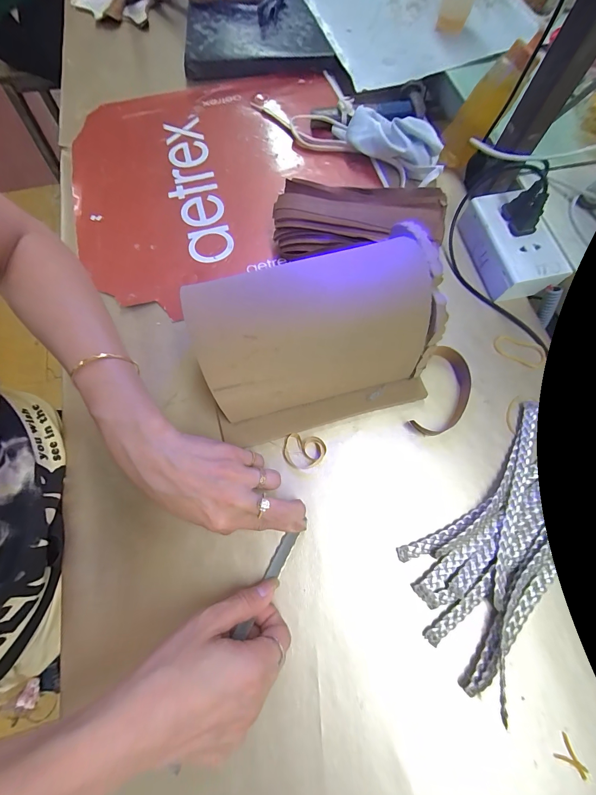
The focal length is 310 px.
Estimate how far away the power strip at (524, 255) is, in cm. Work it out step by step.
Opposite edges: (487, 195), (534, 295)
Real span ≈ 12.7 cm
Span in pixels = √((534 − 487)² + (295 − 195)²) = 110 px
Distance from the camera = focal length × real span ÷ span in pixels = 310 × 12.7 ÷ 110 = 35.8 cm
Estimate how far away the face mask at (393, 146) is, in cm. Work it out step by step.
Opposite edges: (353, 112), (442, 168)
Real span ≈ 13.5 cm
Span in pixels = √((442 − 353)² + (168 − 112)²) = 105 px
Distance from the camera = focal length × real span ÷ span in pixels = 310 × 13.5 ÷ 105 = 39.9 cm
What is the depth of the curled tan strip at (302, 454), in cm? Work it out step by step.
Opposite edges: (282, 452), (326, 452)
Real span ≈ 4.3 cm
Span in pixels = 326 − 282 = 44 px
Distance from the camera = focal length × real span ÷ span in pixels = 310 × 4.3 ÷ 44 = 30.3 cm
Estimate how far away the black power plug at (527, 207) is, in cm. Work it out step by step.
Opposite edges: (501, 217), (548, 183)
Real span ≈ 6.0 cm
Span in pixels = √((548 − 501)² + (217 − 183)²) = 58 px
Distance from the camera = focal length × real span ÷ span in pixels = 310 × 6.0 ÷ 58 = 32.1 cm
